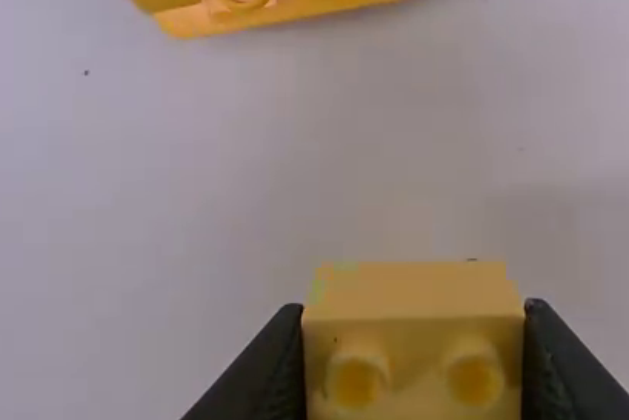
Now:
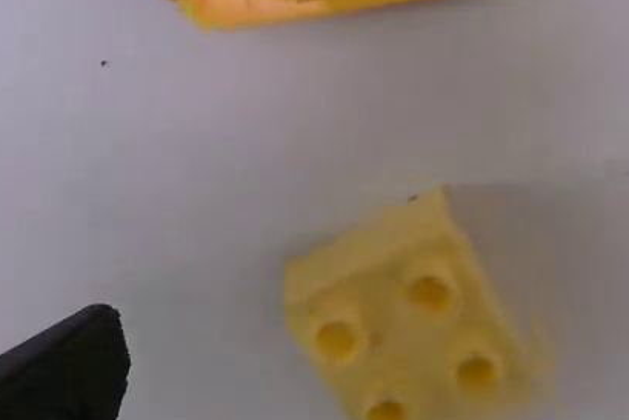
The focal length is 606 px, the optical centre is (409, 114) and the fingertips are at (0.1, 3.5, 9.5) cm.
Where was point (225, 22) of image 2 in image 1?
[190, 31]
